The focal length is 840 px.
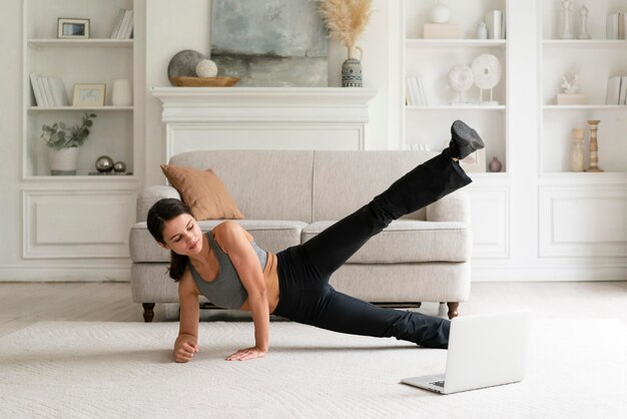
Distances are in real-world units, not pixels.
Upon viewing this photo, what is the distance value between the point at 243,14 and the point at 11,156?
6.17 feet

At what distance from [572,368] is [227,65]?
3.55m

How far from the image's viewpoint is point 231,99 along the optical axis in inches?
217

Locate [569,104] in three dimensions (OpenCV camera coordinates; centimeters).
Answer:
(177, -72, 577)

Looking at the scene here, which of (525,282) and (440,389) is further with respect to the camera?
(525,282)

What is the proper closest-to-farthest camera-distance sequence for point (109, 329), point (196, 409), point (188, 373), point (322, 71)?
point (196, 409) → point (188, 373) → point (109, 329) → point (322, 71)

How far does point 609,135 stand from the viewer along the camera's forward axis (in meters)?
5.88

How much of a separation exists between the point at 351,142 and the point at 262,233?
1.88 meters

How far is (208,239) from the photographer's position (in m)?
2.82

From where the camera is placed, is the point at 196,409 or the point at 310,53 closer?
the point at 196,409

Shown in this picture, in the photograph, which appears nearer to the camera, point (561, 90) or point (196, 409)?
point (196, 409)

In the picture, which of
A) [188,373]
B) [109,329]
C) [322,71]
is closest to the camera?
[188,373]

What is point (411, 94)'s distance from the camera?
19.0 ft

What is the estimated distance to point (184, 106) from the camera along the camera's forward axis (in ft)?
18.1

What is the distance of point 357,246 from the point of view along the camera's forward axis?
2871 mm

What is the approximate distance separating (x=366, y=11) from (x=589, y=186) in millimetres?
1916

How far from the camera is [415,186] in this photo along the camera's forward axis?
269 cm

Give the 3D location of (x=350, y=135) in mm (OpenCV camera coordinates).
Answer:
(242, -488, 5535)

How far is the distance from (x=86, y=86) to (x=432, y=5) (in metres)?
2.51

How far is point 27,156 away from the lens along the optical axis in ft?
19.0

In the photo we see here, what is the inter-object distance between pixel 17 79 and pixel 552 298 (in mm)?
3825

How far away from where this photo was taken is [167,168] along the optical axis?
4332 mm

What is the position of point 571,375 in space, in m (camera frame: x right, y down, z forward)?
(0.80, 0.52, 2.61)
